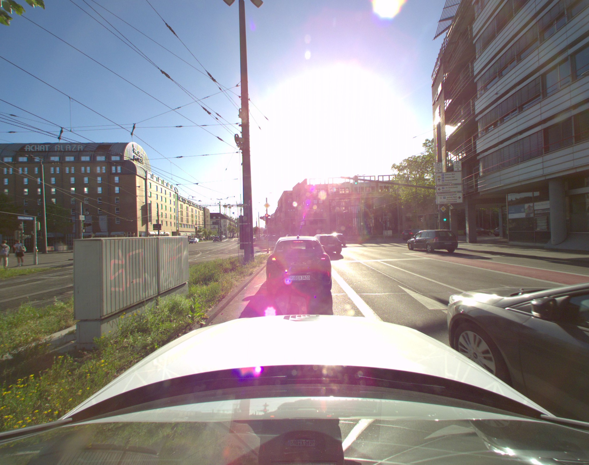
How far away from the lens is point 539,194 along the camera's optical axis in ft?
52.0

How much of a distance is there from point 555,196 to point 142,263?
20.4 m

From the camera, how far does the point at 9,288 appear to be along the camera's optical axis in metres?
8.23

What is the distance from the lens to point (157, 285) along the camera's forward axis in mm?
4121

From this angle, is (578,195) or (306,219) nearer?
(578,195)

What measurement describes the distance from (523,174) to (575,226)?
158 inches

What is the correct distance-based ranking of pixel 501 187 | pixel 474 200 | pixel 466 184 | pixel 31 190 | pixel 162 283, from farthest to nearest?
pixel 31 190, pixel 474 200, pixel 466 184, pixel 501 187, pixel 162 283

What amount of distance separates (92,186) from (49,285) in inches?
2735

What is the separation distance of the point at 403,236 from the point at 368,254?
22.1m

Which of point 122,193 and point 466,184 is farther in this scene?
point 122,193

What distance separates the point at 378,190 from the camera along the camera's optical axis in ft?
246

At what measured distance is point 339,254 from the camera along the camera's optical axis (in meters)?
15.4

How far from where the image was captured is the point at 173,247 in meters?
4.68

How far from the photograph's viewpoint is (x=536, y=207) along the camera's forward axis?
16.0 meters

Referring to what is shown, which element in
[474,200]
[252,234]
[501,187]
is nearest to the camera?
[252,234]

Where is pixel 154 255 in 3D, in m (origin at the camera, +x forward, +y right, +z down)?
(4.05, -2.65, 0.43)

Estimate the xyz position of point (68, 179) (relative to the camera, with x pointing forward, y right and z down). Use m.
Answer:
(58.71, -61.38, -13.58)

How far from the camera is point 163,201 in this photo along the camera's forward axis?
253 feet

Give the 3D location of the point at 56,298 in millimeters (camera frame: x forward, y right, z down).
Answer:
(6631, -7275, 1985)

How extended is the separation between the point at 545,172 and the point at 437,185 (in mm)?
7486

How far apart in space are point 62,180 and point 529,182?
90142mm

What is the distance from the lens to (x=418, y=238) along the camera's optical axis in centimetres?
1714

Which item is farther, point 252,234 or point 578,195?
point 578,195
